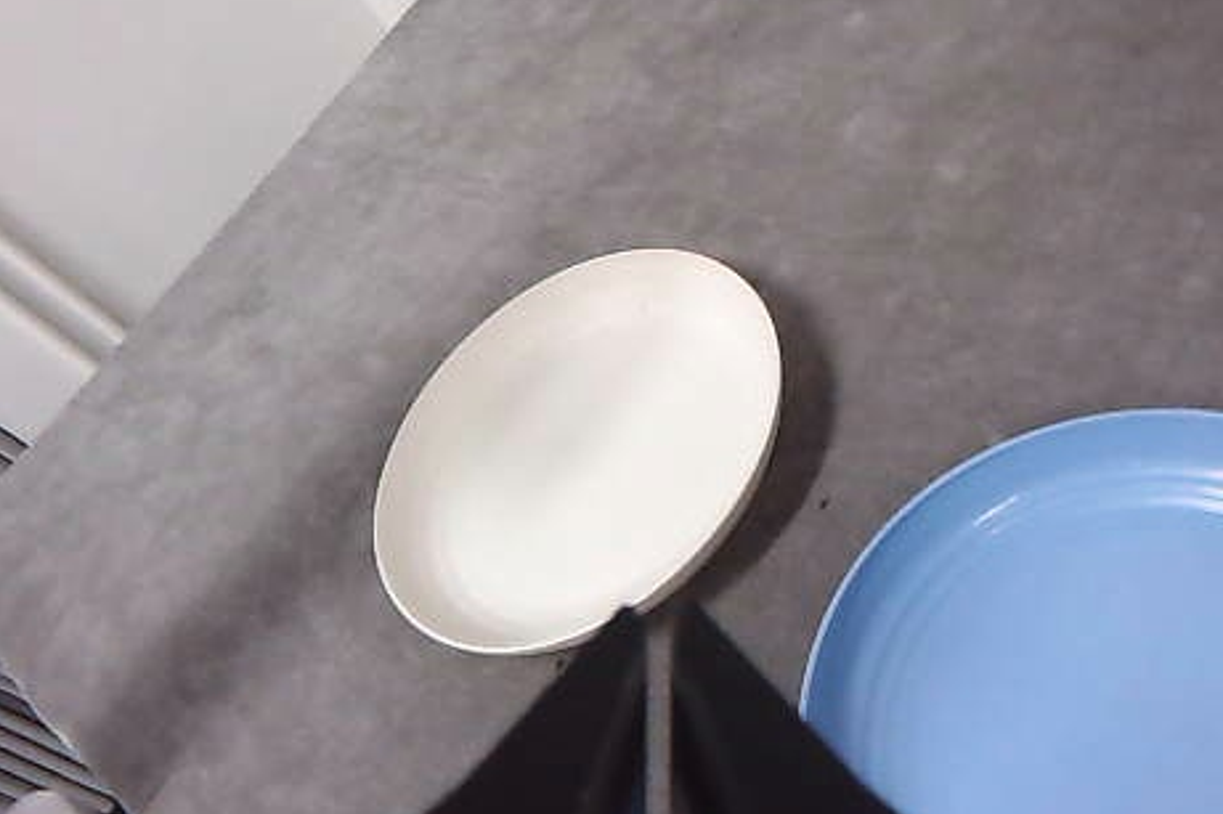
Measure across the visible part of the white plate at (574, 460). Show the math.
Actual size ~ 19.5 cm
Opposite edges: (411, 621), (747, 285)
Size in pixels = sqrt((747 - 411)**2 + (621 - 285)**2) = 475 px
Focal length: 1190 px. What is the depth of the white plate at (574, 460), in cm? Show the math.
Depth = focal length * actual size / size in pixels = 1190 * 19.5 / 475 = 48.9 cm
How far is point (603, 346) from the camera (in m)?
0.55
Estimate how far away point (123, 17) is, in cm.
130.9
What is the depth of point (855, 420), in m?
0.47
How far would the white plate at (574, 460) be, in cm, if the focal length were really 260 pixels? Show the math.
Depth = focal length * actual size / size in pixels = 260 * 19.5 / 475 = 10.7 cm
